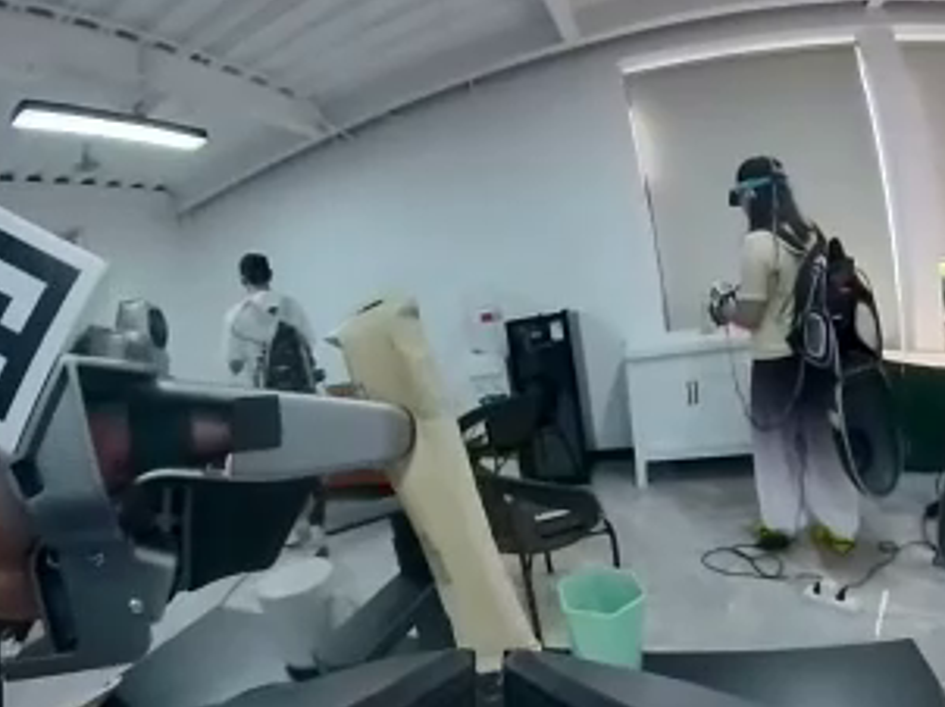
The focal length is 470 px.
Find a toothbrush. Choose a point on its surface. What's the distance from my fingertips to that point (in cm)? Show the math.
Where the fingertips would meet: pixel (469, 637), depth ~ 10.7 cm
Toothbrush: pixel (427, 483), depth ~ 20.9 cm
Forward = object depth - fingertip depth = 20.9 - 10.7 = 10.2 cm
Right of the fingertips ~ -2.5 cm
Down from the fingertips ~ -2.2 cm
Straight-line distance = sqrt(forward**2 + right**2 + down**2) = sqrt(10.2**2 + (-2.5)**2 + (-2.2)**2) = 10.7 cm
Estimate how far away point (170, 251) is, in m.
3.67
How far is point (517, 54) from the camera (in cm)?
251.0
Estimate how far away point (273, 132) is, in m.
3.14
